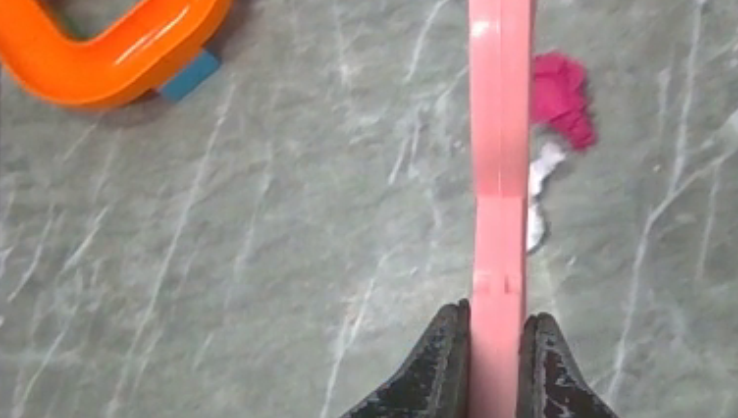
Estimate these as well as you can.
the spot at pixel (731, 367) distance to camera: 38 cm
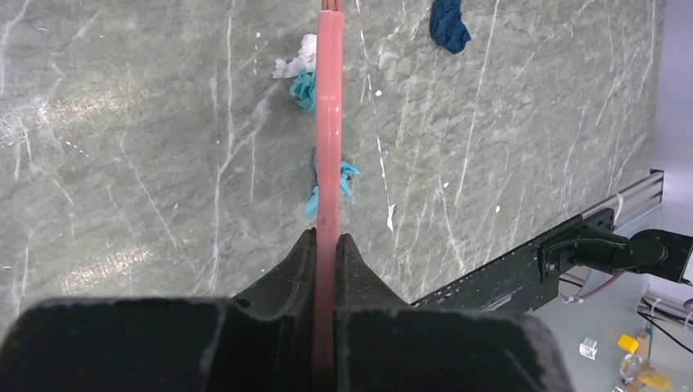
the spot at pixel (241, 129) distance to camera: 30 cm
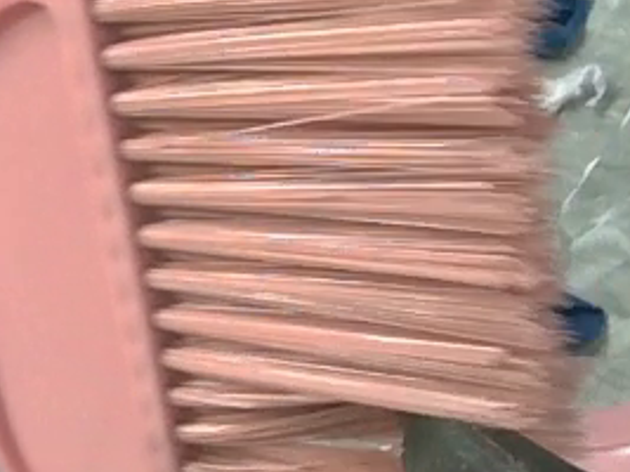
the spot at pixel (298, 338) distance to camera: 15 cm
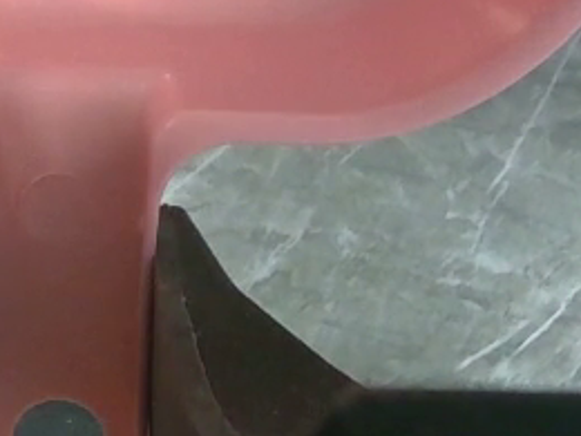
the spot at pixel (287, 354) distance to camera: 9 cm
